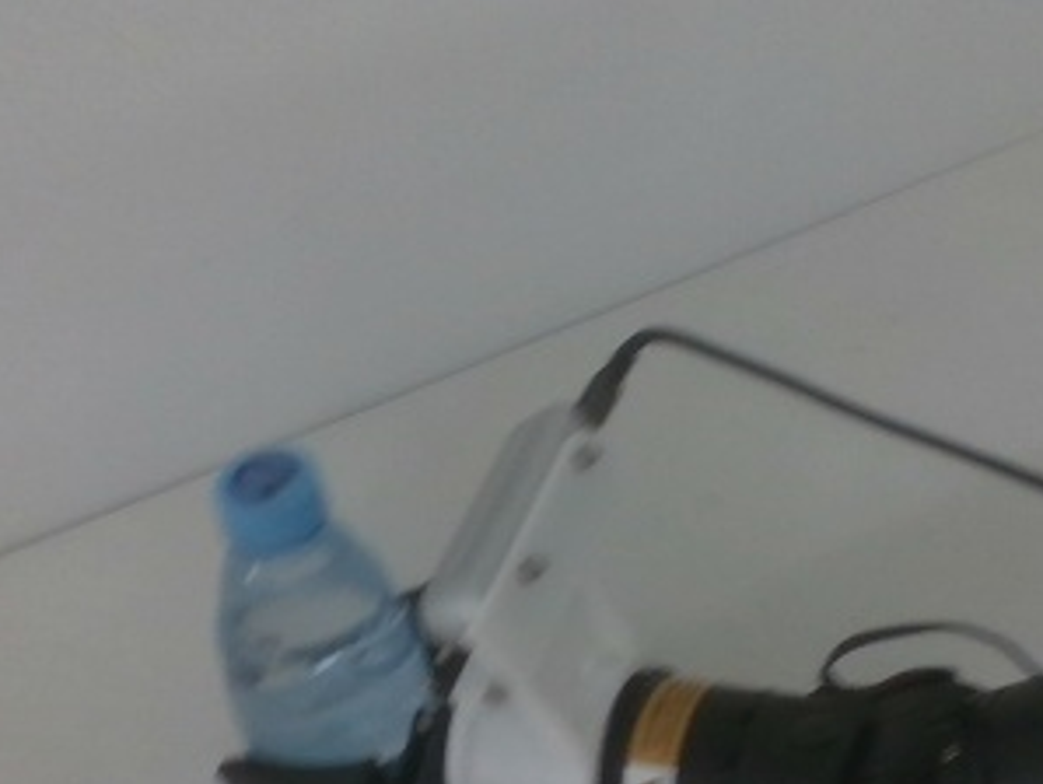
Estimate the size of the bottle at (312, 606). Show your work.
Real size ≈ 9.8 cm
Opposite edges: (278, 450), (348, 764)
Size in pixels = √((348 - 278)² + (764 - 450)²) = 322 px
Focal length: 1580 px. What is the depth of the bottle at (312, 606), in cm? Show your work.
Depth = focal length × real size / size in pixels = 1580 × 9.8 / 322 = 48.1 cm
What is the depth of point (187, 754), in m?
0.610
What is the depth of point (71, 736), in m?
0.617
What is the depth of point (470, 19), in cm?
62.6
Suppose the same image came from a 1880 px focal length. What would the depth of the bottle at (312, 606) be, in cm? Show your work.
Depth = focal length × real size / size in pixels = 1880 × 9.8 / 322 = 57.2 cm
